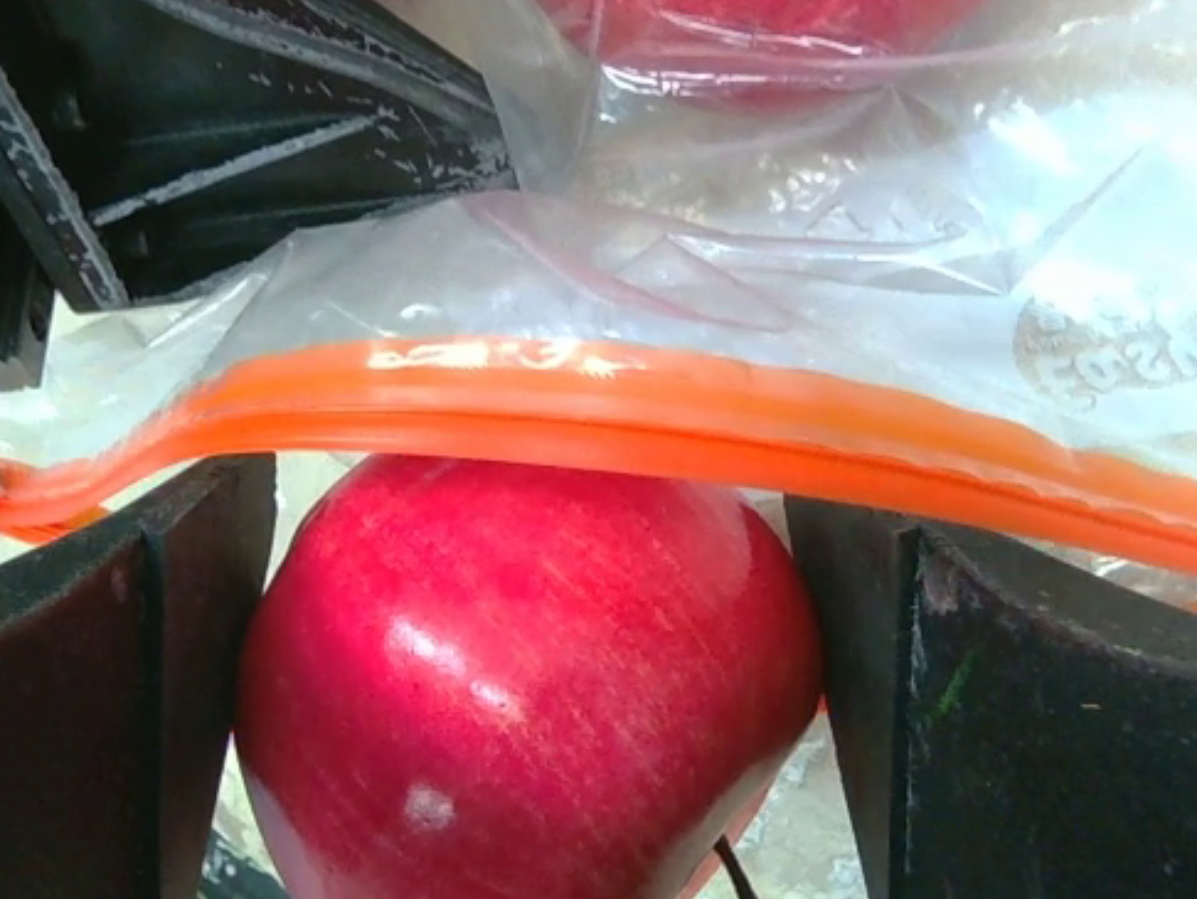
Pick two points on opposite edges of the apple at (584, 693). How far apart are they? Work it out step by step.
True span ≈ 6.8 cm
Edges: (240, 693), (818, 693)
Span in the image = 818 − 240 = 578 px
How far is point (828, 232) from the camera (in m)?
0.166
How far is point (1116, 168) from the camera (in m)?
0.143
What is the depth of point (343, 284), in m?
0.167
